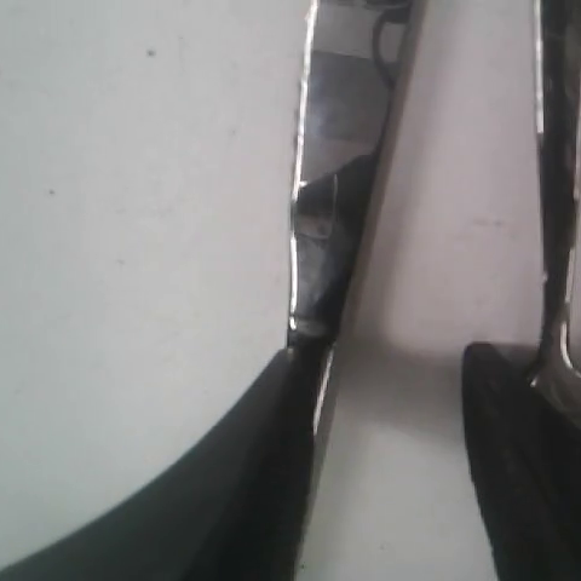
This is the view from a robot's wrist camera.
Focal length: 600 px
Prompt: The fork seen at (x=561, y=182) left of the gripper? (Y/N)
Response: N.

Prompt: In the gripper's own coordinates, how far up or down is the fork seen at (x=561, y=182) from its approach axis (inches)? Positive means up.
Response: +1.9

Prompt: I'd like the distance from the camera to the fork seen at (x=561, y=182). In inches, please.
Response: 4.1

